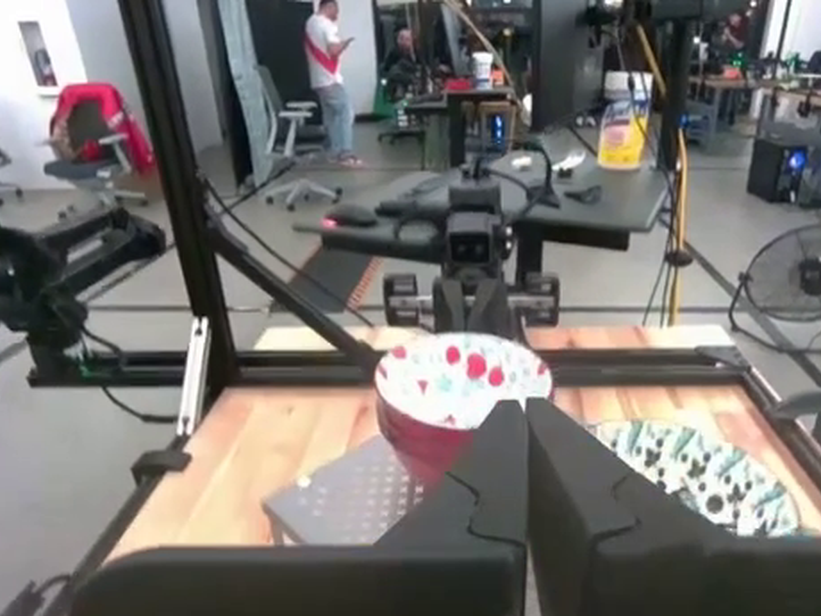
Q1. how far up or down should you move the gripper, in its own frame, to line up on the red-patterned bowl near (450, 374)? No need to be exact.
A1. 131 mm down

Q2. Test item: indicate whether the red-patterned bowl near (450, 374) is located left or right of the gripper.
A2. left

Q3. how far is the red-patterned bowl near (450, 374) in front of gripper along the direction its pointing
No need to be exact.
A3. approx. 296 mm

